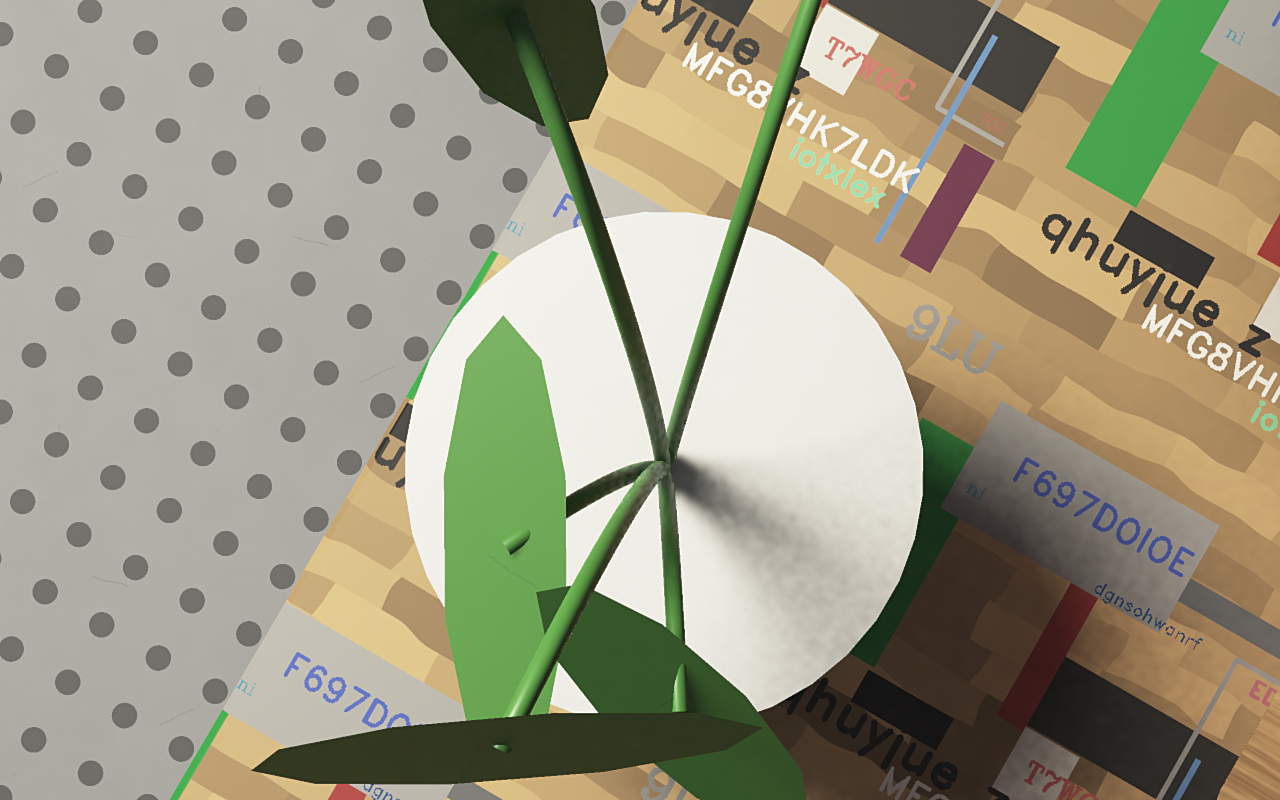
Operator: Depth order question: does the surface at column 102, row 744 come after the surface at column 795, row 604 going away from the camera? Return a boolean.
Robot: True
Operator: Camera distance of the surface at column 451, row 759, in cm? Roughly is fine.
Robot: 48 centimeters.
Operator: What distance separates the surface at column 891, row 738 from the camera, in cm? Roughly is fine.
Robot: 80 centimeters.
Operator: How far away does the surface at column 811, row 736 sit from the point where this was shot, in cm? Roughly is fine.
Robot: 80 centimeters.
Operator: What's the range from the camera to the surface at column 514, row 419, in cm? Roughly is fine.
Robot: 56 centimeters.
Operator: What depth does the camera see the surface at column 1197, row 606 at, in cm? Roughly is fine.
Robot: 80 centimeters.
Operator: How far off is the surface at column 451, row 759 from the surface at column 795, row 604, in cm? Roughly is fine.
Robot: 22 centimeters.
